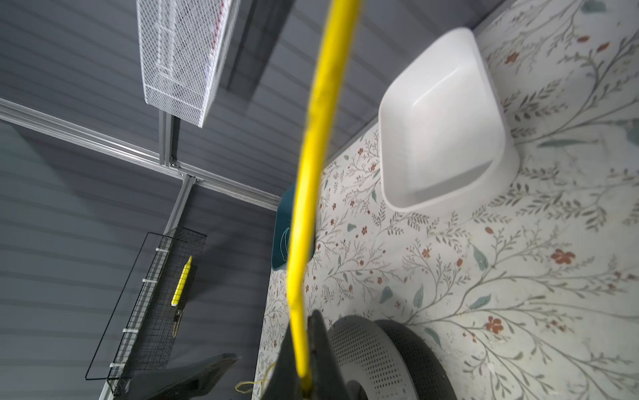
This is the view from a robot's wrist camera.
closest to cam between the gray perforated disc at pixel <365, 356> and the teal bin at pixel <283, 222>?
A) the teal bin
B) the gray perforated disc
B) the gray perforated disc
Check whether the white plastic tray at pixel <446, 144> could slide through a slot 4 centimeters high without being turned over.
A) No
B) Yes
A) No
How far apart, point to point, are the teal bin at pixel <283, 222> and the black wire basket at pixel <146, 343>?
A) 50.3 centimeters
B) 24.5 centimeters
A) 50.3 centimeters
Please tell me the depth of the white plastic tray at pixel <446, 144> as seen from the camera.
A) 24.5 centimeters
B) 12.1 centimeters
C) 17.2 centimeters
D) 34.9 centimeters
D) 34.9 centimeters
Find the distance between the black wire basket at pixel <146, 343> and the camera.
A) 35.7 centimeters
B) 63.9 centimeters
B) 63.9 centimeters
